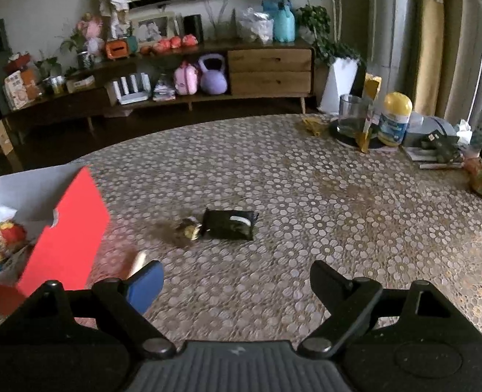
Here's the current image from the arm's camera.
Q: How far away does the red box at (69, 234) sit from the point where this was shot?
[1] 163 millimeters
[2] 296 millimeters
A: [2]
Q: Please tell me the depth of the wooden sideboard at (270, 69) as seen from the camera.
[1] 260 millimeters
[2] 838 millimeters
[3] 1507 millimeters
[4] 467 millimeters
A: [3]
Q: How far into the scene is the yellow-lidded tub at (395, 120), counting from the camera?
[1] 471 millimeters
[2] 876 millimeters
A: [1]
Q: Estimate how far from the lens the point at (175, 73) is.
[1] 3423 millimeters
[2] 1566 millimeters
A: [2]
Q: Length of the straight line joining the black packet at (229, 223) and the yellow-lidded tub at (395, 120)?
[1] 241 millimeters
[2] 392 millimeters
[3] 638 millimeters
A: [2]
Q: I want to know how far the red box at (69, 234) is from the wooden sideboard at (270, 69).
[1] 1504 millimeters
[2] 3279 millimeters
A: [1]
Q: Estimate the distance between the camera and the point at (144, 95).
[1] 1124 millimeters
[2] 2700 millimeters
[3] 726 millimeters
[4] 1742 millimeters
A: [4]
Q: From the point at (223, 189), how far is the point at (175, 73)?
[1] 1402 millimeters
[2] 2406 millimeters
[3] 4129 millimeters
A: [1]
